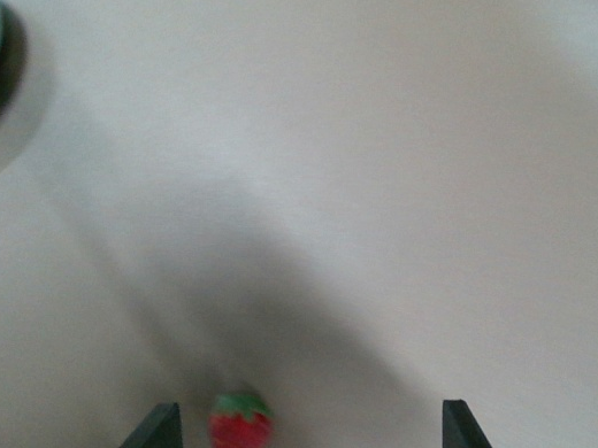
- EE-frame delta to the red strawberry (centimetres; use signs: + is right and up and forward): (-4.1, -4.0, 6.2)
